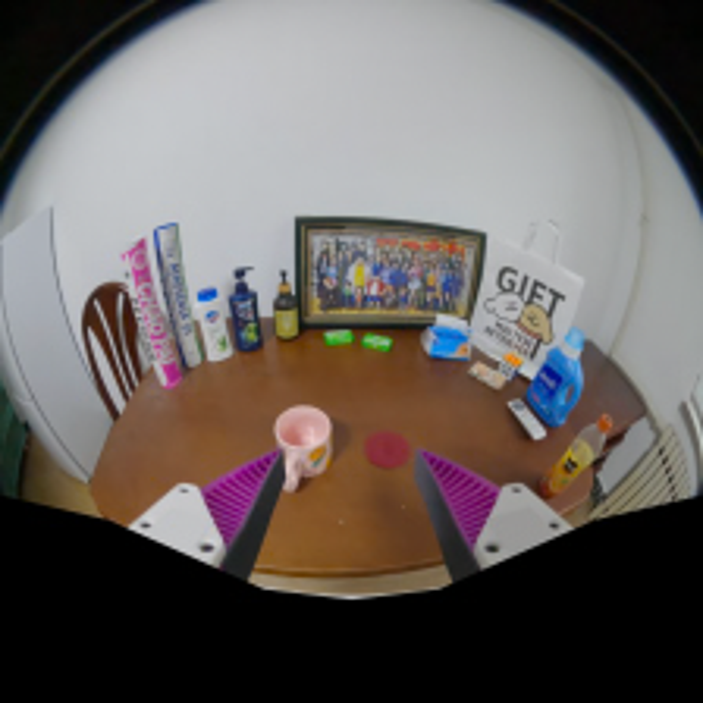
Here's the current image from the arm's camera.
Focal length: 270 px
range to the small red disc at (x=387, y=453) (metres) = 0.515
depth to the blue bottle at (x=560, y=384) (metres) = 0.526
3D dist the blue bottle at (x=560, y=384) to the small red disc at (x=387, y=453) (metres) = 0.458
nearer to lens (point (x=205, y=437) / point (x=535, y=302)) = point (x=205, y=437)
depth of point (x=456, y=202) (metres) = 0.776
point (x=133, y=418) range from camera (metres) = 0.504
